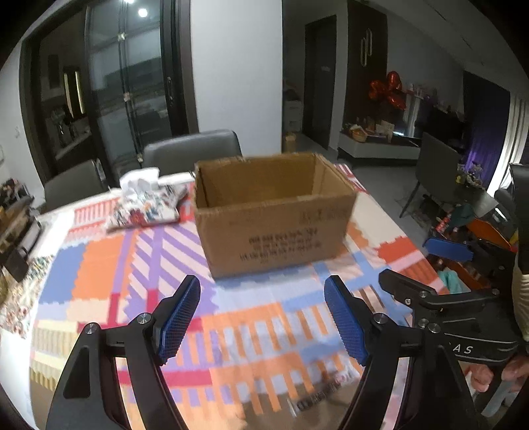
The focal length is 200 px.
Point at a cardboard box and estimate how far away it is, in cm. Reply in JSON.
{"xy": [278, 211], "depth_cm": 26.0}
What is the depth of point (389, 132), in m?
2.084
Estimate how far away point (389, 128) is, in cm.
205.3
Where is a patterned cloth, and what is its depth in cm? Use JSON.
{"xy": [261, 339], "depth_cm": 26.2}
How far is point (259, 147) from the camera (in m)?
1.457
